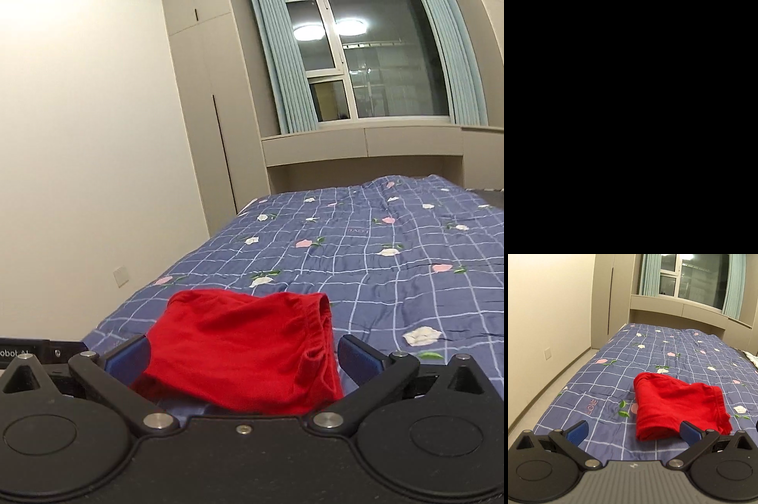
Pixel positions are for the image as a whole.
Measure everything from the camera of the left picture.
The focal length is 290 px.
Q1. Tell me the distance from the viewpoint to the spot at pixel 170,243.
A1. In this image, the depth of the spot at pixel 170,243 is roughly 71.2in.

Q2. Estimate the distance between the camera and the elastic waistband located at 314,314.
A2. The elastic waistband located at 314,314 sits 12.4in from the camera.

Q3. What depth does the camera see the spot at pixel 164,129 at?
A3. The depth of the spot at pixel 164,129 is 69.6in.

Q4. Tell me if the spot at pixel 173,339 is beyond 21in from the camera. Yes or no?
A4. no

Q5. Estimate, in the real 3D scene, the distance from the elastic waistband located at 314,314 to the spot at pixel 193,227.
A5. As the crow flies, the elastic waistband located at 314,314 to the spot at pixel 193,227 is 71.5in.

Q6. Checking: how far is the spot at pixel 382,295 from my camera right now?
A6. The picture puts the spot at pixel 382,295 at a depth of 17.5in.

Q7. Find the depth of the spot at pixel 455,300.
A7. The range from the camera to the spot at pixel 455,300 is 14.0in.

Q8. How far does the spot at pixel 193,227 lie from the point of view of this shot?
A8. The depth of the spot at pixel 193,227 is 80.6in.

